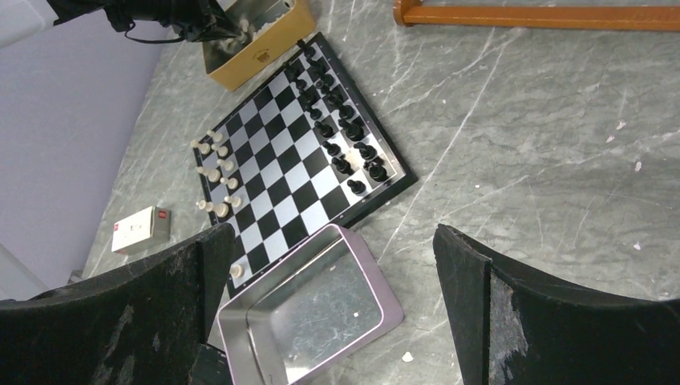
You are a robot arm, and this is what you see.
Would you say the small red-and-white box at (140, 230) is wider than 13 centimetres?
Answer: no
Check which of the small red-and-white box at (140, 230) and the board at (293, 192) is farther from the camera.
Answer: the small red-and-white box
